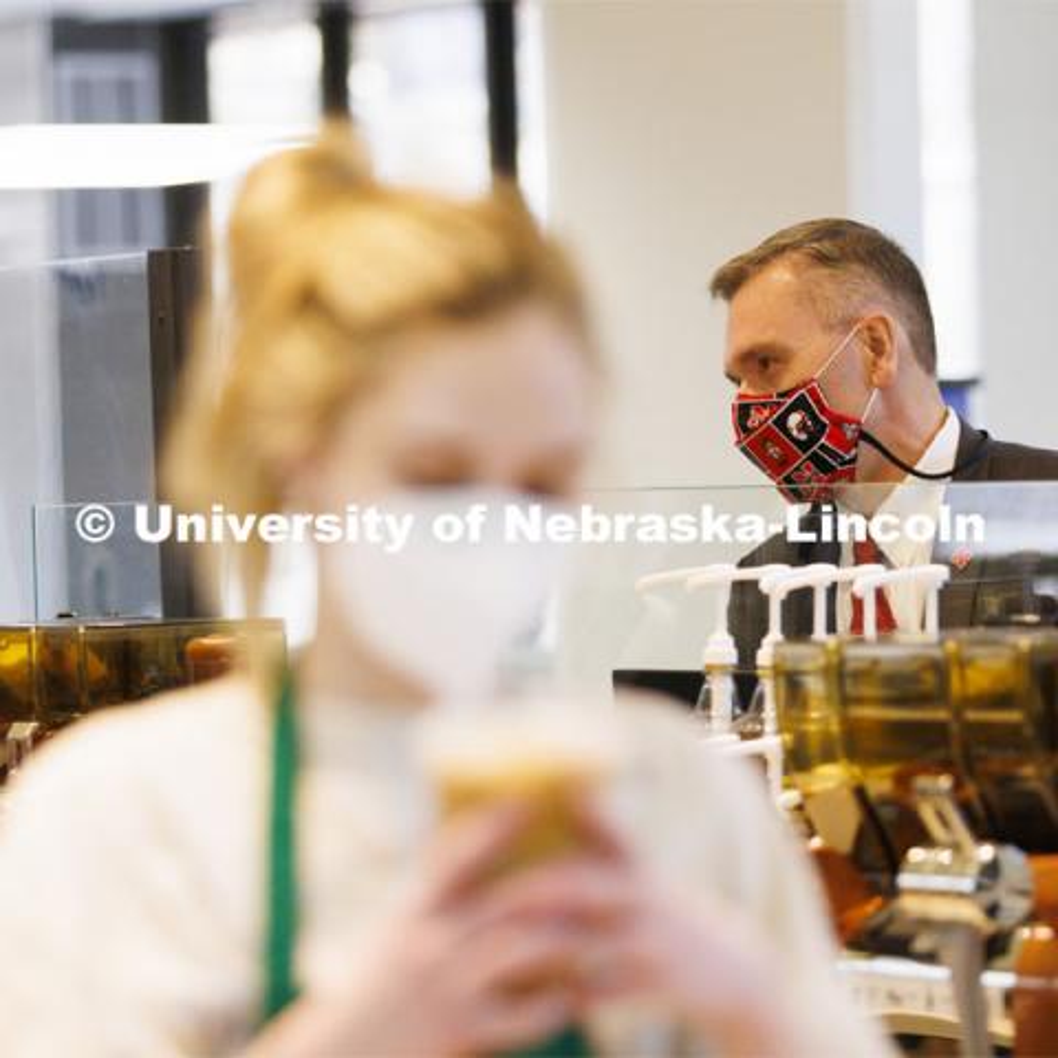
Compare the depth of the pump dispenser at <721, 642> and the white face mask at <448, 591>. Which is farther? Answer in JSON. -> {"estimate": "pump dispenser"}
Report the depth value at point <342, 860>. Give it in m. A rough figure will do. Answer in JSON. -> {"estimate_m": 1.7}
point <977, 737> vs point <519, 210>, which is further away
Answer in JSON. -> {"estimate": "point <977, 737>"}
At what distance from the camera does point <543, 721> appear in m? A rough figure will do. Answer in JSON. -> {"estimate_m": 1.6}
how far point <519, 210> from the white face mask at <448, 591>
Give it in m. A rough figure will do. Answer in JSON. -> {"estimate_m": 0.2}
